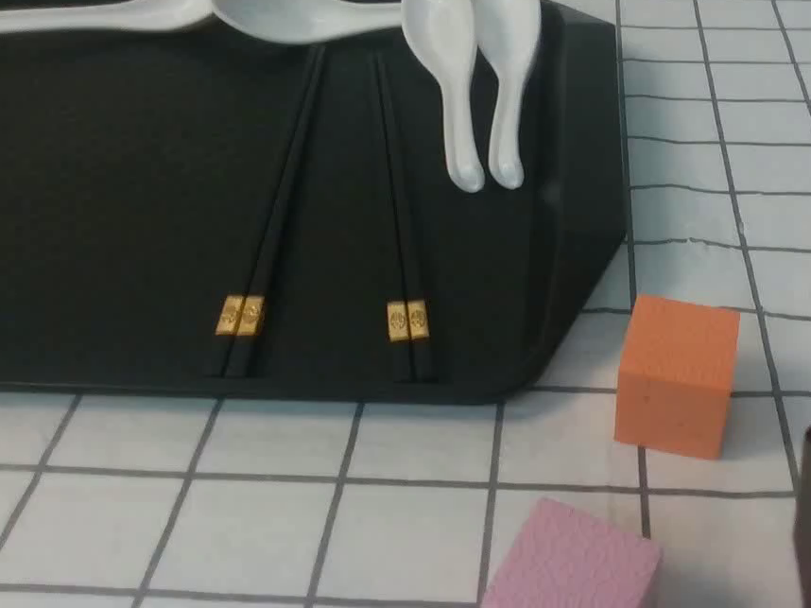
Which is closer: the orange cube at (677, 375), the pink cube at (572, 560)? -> pink cube
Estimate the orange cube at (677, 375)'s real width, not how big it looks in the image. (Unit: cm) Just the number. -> 3.3
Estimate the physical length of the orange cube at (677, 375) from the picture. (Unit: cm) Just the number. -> 4.7
